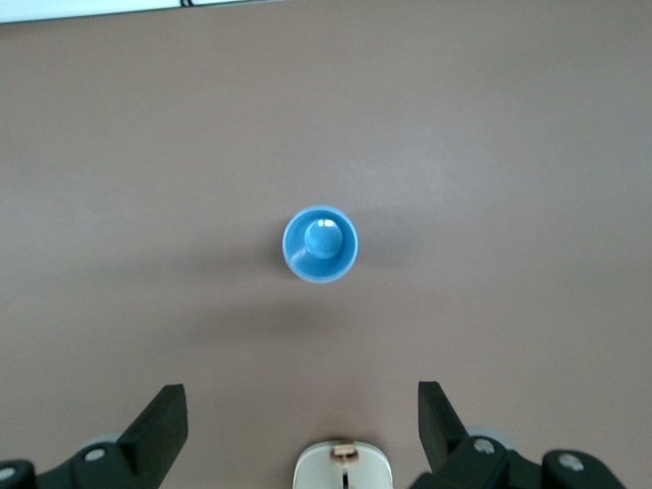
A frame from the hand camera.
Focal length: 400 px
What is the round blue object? A cup
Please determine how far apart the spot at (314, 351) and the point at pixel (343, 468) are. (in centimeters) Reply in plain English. They're about 14.9 centimeters apart.
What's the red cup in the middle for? The cup is blue, not red.
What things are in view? A cup, a plain surface, dark gripper fingers and a white rounded part
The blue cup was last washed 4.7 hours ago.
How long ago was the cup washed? The cup was last washed 4.7 hours ago.
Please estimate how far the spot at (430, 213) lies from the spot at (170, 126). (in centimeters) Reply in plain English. Approximately 36.6 centimeters.
